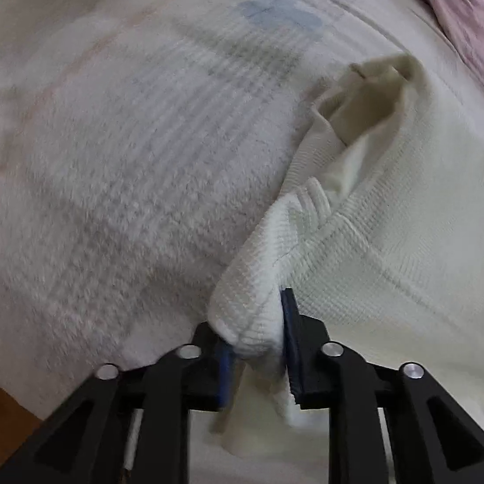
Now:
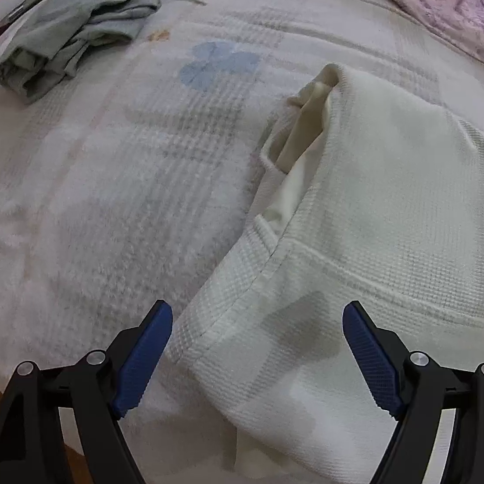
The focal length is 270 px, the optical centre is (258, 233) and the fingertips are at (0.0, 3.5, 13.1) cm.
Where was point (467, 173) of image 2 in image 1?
out of view
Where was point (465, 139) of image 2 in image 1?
out of view
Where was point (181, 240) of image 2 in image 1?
[213, 163]
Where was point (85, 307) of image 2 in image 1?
[70, 217]
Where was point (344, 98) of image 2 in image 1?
[420, 99]
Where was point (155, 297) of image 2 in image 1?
[168, 220]
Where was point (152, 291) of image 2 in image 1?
[166, 212]
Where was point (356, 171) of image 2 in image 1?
[413, 169]
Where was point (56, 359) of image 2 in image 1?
[15, 279]
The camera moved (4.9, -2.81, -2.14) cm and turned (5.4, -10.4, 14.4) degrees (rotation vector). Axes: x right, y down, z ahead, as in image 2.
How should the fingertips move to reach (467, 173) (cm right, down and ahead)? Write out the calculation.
Match in image 1: out of view, so can't triangulate
Estimated depth ≈ 15.5 cm
Right of the camera ≈ 15.8 cm
Down from the camera ≈ -4.5 cm
Offset = (right, down, depth) − fingertips = (15.8, -4.5, 15.5) − (0.0, 3.5, 13.1) = (15.8, -8.0, 2.4) cm
Between the fingers? no
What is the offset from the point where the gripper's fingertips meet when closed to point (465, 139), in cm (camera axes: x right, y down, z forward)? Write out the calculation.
Match in image 1: out of view, so can't triangulate
Estimated depth ≈ 16.0 cm
Right of the camera ≈ 16.8 cm
Down from the camera ≈ -7.6 cm
Offset = (right, down, depth) − fingertips = (16.8, -7.6, 16.0) − (0.0, 3.5, 13.1) = (16.8, -11.1, 2.9) cm
Between the fingers? no
